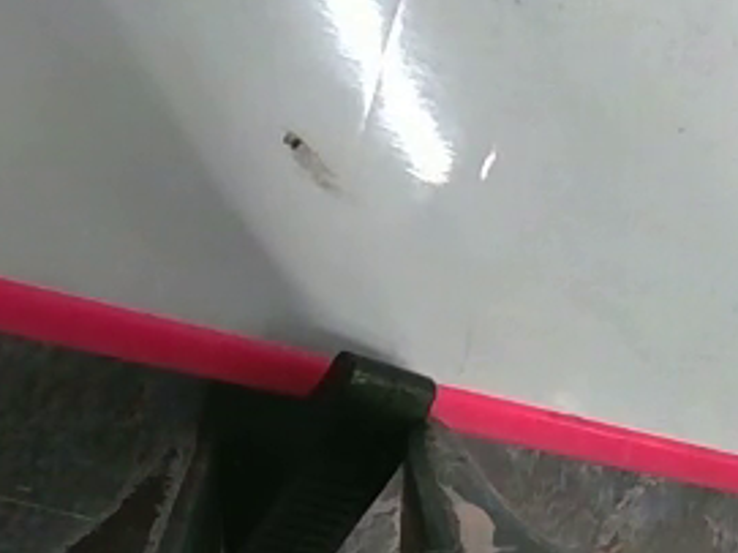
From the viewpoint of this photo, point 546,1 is 14 cm away.
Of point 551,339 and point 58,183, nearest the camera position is point 58,183.
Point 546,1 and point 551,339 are 5 cm apart.
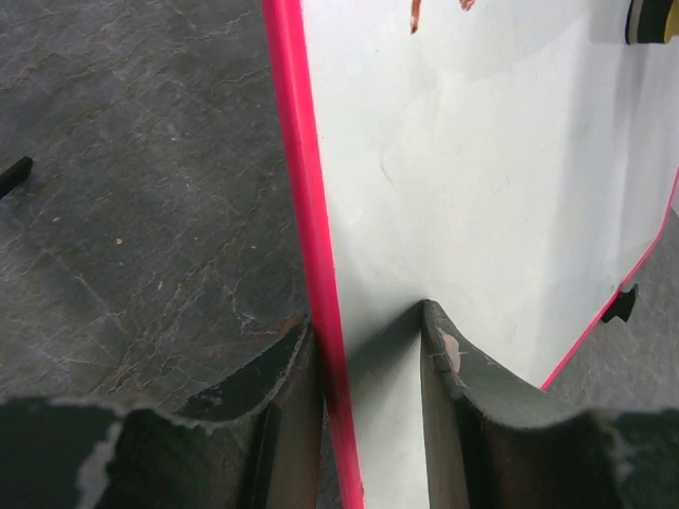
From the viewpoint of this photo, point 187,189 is 24 cm away.
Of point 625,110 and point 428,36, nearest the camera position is point 428,36.
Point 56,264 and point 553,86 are 21 cm apart.
